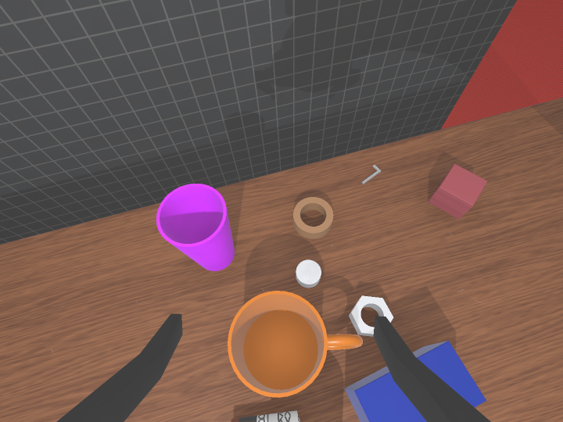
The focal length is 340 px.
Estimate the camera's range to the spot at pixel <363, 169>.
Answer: About 466 mm
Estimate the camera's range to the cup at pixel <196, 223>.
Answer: About 388 mm
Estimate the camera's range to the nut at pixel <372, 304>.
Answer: About 371 mm
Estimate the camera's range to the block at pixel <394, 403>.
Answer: About 287 mm
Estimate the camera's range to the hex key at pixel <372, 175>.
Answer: About 457 mm
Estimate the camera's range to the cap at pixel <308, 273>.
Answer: About 388 mm
